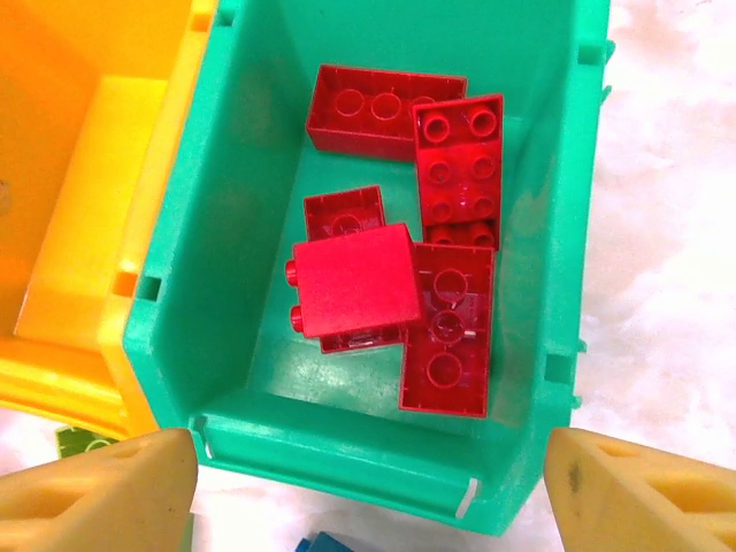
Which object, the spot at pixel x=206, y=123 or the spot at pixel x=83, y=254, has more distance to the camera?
the spot at pixel x=83, y=254
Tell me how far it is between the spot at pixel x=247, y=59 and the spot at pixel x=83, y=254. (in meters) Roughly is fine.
0.14 m
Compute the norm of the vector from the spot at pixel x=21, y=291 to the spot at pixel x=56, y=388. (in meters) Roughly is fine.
0.08 m
